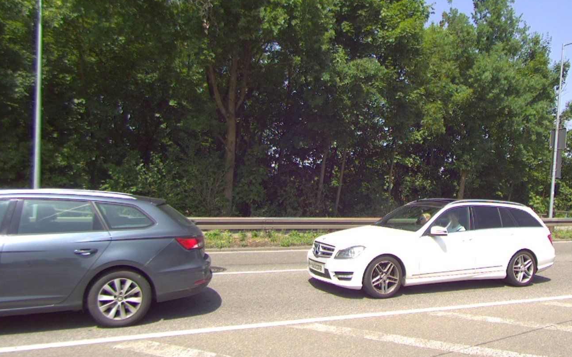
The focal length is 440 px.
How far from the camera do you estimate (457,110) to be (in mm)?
19060

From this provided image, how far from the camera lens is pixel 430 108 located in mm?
15709

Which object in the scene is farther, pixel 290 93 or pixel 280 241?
pixel 290 93

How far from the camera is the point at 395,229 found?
6.52m

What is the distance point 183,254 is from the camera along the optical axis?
529cm

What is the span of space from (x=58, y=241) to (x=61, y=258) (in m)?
0.18

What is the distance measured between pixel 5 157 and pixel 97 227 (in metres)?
11.2

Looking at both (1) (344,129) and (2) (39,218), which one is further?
(1) (344,129)

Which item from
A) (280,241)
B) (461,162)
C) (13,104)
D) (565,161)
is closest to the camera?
(280,241)

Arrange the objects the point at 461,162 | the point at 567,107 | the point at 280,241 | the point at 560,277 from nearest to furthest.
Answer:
the point at 560,277
the point at 280,241
the point at 461,162
the point at 567,107

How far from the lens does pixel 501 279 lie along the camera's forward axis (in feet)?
23.8

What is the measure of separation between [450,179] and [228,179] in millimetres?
11350

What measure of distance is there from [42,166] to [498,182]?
2059cm

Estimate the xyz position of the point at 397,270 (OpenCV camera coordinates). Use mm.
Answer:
(1670, 1319, 6372)

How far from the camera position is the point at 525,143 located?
21424 mm

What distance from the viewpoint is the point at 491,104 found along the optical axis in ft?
58.9

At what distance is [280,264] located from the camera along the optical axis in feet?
28.6

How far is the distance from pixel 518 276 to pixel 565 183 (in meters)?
20.7

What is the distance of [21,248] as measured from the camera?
15.5 ft

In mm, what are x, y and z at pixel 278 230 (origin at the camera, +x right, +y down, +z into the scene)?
(-199, 1446, 12586)

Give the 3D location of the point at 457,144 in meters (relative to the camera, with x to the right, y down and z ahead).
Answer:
(9.30, -1.76, 22.89)

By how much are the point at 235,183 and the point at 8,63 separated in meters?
9.04
